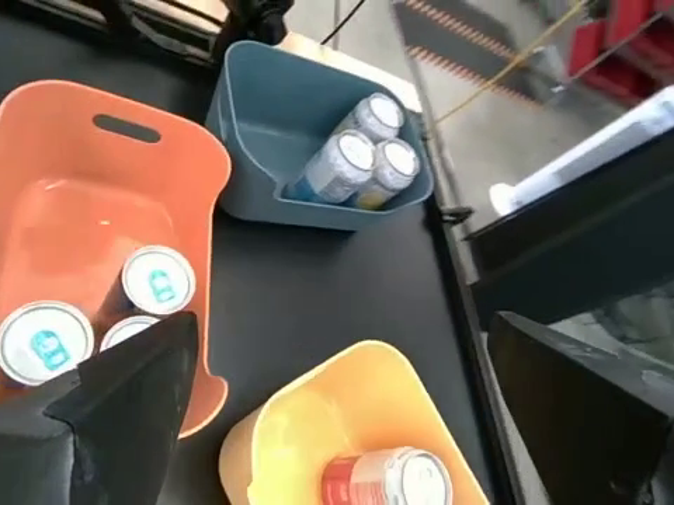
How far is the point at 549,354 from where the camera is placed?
0.287ft

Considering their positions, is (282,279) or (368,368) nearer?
(368,368)

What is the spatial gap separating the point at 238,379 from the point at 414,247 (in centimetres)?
36.7

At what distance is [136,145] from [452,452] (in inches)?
15.98

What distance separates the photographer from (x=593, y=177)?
1.771 meters

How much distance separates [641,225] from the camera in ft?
4.274

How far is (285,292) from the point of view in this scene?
21.24 inches

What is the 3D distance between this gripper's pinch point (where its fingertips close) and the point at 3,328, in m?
0.234

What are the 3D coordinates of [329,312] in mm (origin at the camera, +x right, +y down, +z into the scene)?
(-11, 73, 565)

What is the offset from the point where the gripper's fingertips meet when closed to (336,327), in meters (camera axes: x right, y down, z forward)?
(-0.003, 0.073, 0.451)

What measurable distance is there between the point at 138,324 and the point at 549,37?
4647 millimetres

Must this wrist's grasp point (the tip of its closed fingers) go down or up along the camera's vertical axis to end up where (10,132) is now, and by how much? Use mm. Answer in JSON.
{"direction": "up", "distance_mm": 111}

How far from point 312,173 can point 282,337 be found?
0.195 metres

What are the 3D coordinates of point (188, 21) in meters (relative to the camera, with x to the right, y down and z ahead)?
(-0.202, -0.314, 0.605)

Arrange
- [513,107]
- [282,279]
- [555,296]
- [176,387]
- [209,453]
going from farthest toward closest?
[513,107]
[555,296]
[282,279]
[209,453]
[176,387]

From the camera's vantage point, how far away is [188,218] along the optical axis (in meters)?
0.466

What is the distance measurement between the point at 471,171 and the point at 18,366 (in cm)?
254.4

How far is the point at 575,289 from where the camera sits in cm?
151.2

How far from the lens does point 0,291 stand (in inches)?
14.09

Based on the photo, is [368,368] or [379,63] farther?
[379,63]

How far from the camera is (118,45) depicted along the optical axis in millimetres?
547

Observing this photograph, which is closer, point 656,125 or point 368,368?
point 368,368

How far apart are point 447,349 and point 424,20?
308.9 cm

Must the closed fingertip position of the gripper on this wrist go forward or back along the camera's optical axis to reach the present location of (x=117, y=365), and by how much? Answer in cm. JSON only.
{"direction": "back", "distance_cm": 3.7}

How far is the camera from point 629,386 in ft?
0.240

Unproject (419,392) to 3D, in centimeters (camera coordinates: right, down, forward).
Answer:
(7.5, 13.0, 43.4)

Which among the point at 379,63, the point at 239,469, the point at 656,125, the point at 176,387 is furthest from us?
the point at 379,63
